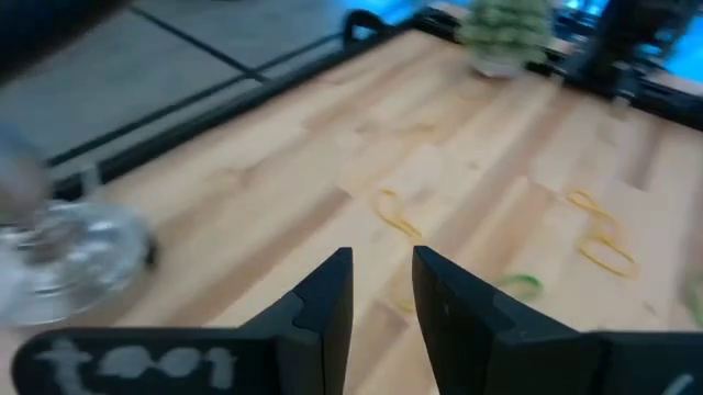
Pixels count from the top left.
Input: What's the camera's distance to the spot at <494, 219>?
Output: 40.2 cm
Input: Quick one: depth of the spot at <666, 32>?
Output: 51.1 cm
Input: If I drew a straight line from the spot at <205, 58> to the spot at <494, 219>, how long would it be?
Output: 247.7 cm
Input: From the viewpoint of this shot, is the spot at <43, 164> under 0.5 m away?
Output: Yes
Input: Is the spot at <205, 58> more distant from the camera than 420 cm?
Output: No
